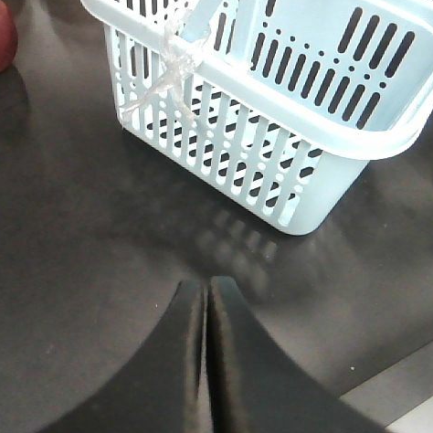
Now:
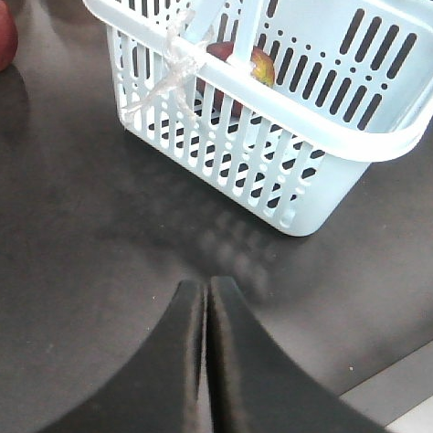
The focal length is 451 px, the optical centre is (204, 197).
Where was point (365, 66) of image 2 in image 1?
[364, 64]
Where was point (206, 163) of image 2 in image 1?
[205, 163]
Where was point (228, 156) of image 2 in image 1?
[227, 155]
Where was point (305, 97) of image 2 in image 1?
[304, 96]
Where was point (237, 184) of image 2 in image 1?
[236, 183]
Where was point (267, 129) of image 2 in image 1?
[265, 128]
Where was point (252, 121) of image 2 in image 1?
[250, 120]
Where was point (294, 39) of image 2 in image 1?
[293, 38]
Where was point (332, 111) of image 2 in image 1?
[331, 110]
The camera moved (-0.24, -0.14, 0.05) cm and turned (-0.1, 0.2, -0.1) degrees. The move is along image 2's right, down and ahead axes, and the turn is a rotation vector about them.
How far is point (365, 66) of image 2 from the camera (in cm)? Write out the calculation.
In image 1: (364, 64)
Lens distortion: small
With the camera's turn undone = (364, 64) rotated by (0.1, -0.2, 0.1) degrees = (363, 64)
Shift in x = 363 − 365 = -2 px, too small to triangulate
Estimated depth ≈ 42.1 cm
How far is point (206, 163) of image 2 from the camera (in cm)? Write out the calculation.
In image 1: (205, 163)
Lens distortion: small
With the camera's turn undone = (205, 163) rotated by (0.1, -0.2, 0.1) degrees = (203, 162)
Shift in x = 203 − 206 = -3 px, too small to triangulate
Estimated depth ≈ 40.8 cm
